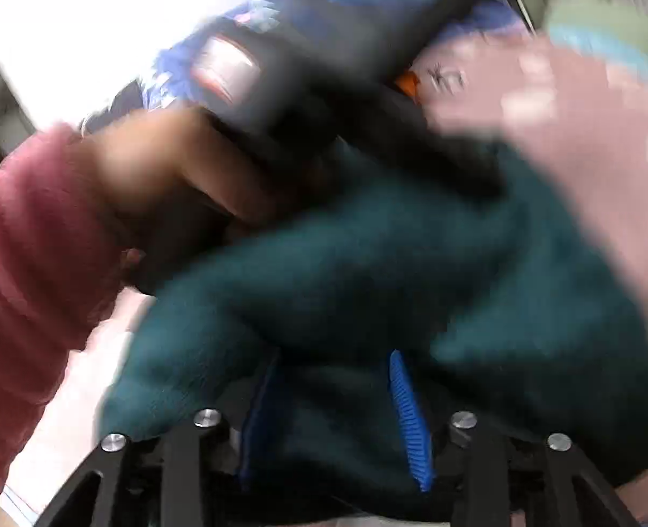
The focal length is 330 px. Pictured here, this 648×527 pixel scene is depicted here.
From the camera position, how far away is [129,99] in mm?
1158

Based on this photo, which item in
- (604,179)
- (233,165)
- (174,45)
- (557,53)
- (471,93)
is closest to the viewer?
(233,165)

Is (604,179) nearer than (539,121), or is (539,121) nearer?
(604,179)

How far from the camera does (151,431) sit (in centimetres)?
8.0

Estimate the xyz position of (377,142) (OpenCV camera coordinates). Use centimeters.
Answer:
(1.6, -3.8, 9.8)

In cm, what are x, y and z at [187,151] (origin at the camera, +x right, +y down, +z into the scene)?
(-5.0, -4.1, 10.8)

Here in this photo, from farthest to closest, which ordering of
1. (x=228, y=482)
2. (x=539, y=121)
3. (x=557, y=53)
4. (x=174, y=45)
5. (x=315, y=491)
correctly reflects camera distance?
(x=174, y=45) → (x=557, y=53) → (x=539, y=121) → (x=315, y=491) → (x=228, y=482)

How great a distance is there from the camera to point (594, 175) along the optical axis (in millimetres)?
182

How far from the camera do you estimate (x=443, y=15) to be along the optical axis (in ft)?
0.242

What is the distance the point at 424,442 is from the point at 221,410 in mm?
51

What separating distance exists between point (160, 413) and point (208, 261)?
0.061 m

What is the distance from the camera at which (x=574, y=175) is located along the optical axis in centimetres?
19.3

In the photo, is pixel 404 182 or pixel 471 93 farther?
pixel 471 93

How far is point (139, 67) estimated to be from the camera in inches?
44.42

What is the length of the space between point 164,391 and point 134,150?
0.090 m

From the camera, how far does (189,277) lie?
12.0 cm

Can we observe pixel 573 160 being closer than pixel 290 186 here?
No

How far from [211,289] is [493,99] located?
1.231 ft

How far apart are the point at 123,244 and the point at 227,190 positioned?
51 millimetres

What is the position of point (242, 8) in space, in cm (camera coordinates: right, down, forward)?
(-31.7, -95.5, 93.7)

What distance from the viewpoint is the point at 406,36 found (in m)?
0.075

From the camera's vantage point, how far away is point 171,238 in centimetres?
12.1
